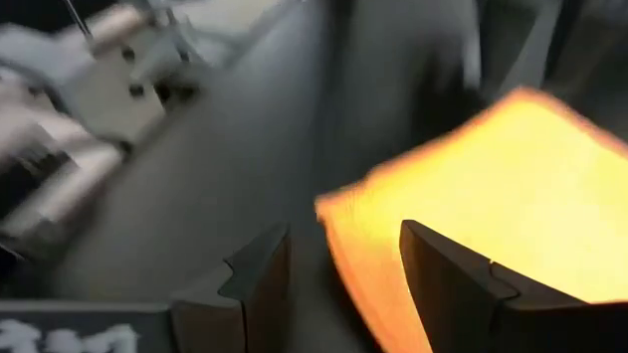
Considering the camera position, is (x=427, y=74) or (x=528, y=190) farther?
(x=427, y=74)

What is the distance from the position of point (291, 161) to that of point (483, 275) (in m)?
0.112

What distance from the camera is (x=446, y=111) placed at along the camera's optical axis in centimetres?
18.8

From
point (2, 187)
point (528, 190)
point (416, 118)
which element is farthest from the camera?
point (416, 118)

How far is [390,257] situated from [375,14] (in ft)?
0.712

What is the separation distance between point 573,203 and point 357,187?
96 mm

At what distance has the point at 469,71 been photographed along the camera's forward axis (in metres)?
0.204

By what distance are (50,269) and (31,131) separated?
5.7cm

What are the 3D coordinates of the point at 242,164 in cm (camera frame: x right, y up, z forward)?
(-3.6, 0.6, 16.4)

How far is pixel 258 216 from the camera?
0.476ft

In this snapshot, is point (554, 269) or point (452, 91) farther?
point (452, 91)

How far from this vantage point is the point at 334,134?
17.7 centimetres

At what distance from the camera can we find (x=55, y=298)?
0.401 ft

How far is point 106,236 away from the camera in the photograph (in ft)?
0.458

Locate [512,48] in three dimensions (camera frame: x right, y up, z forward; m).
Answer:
(0.119, 0.077, 0.192)

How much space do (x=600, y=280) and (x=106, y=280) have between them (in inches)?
7.56

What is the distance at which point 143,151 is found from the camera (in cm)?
17.1

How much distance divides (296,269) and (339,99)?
0.359 ft

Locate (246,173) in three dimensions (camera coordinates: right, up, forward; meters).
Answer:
(-0.034, 0.001, 0.160)

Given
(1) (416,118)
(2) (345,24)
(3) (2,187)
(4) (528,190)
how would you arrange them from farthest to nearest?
(2) (345,24) → (1) (416,118) → (4) (528,190) → (3) (2,187)

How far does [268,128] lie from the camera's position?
7.10 inches

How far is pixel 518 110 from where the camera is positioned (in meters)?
0.173
